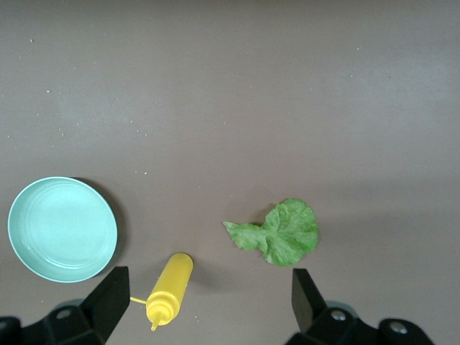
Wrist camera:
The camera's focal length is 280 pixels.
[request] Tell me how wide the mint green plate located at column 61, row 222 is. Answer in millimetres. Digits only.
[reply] 195
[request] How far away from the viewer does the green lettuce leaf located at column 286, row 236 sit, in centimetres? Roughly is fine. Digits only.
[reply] 51
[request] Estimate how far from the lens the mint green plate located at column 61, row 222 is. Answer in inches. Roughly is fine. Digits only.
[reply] 20
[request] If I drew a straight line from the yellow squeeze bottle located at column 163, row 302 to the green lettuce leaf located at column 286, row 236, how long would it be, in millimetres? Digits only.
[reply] 239
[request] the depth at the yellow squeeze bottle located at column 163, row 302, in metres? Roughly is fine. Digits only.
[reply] 0.38
